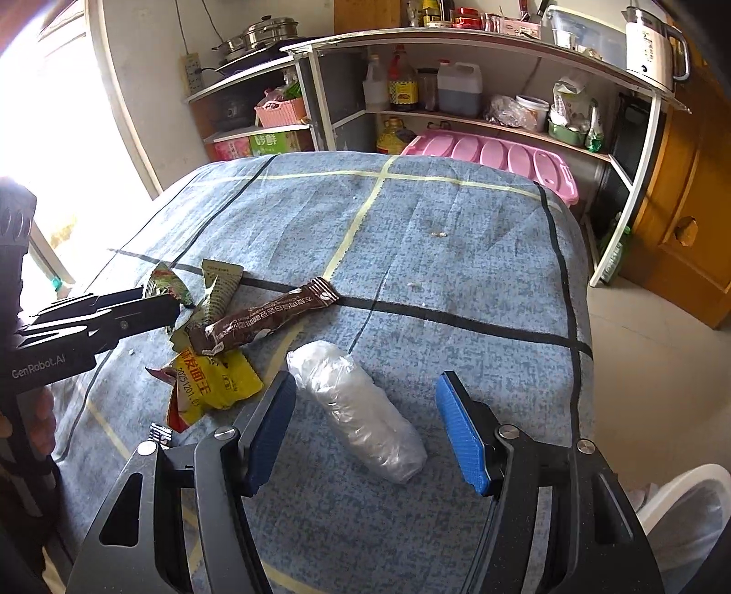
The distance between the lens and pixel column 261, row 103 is 804 mm.
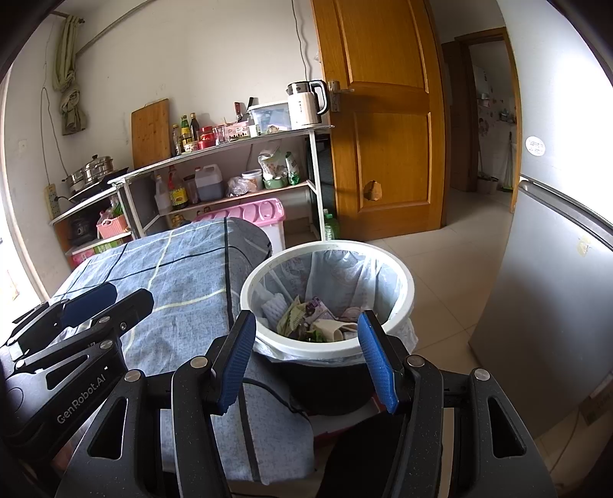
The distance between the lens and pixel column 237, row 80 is 1147 mm.
